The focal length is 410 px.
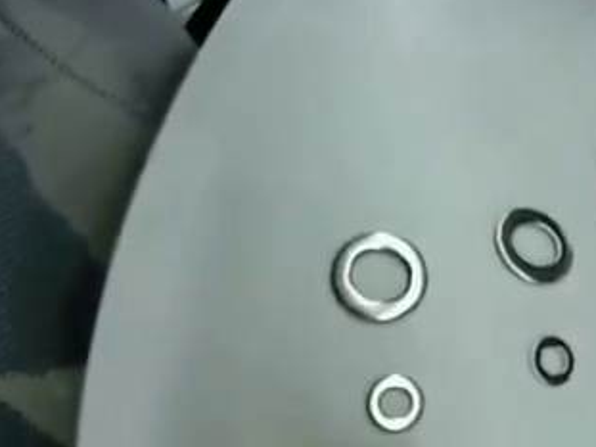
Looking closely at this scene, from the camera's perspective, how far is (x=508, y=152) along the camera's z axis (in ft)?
0.578

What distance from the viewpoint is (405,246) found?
5.97 inches

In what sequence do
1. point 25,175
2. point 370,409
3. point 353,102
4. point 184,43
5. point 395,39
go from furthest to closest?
1. point 184,43
2. point 395,39
3. point 353,102
4. point 25,175
5. point 370,409

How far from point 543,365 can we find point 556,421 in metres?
0.021

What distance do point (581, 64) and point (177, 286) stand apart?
0.291 m

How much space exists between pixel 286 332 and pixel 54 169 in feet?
0.461

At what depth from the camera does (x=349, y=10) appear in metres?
0.263

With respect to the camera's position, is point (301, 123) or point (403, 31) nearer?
point (301, 123)

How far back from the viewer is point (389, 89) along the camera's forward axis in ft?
0.677

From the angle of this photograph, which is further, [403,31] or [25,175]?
[403,31]

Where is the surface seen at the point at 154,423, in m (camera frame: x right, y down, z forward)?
(-0.053, 0.067, 0.125)

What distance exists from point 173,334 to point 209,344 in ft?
0.051

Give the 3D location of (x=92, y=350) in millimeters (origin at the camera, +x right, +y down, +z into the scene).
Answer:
(-84, 46, 143)

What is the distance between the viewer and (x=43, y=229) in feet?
0.538

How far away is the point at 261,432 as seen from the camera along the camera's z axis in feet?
0.393

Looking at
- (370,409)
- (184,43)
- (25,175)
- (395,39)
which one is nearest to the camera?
(370,409)

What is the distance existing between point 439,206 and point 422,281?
0.120 ft

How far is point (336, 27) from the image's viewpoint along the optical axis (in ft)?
0.817

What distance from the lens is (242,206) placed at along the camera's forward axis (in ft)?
0.562

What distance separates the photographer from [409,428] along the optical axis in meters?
0.115

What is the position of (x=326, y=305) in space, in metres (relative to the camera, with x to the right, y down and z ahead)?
(0.010, 0.029, 0.142)

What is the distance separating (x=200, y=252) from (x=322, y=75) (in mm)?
121

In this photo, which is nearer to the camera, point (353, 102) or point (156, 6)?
point (353, 102)
